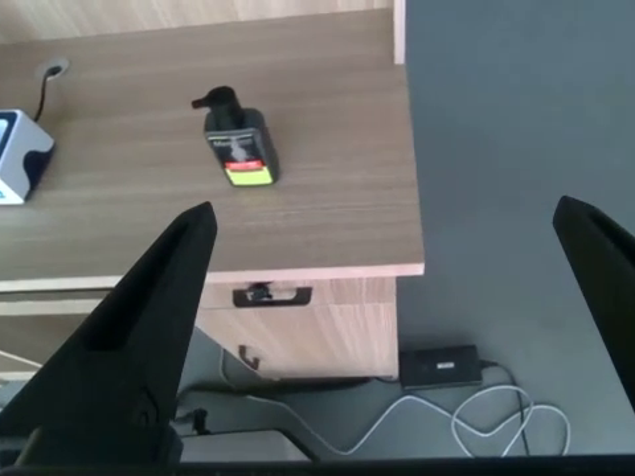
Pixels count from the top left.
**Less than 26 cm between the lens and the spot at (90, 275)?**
No.

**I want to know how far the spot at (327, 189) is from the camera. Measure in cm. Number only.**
53.3

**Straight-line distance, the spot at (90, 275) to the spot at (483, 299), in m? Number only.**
0.965

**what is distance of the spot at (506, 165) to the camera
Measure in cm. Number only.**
137.1

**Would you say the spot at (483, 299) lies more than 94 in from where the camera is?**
No.

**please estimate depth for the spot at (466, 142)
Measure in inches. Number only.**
56.6

